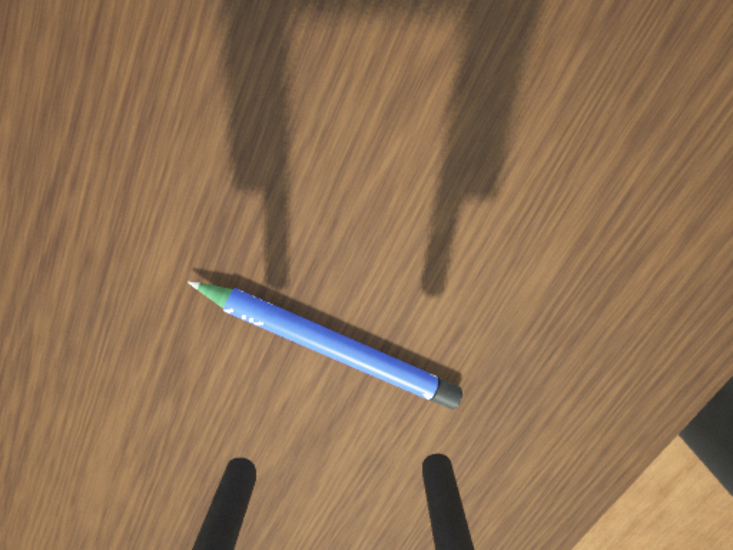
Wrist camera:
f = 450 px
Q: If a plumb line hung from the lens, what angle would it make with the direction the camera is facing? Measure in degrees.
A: 21 degrees.
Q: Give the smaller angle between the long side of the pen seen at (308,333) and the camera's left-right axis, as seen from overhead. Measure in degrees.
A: 25 degrees.
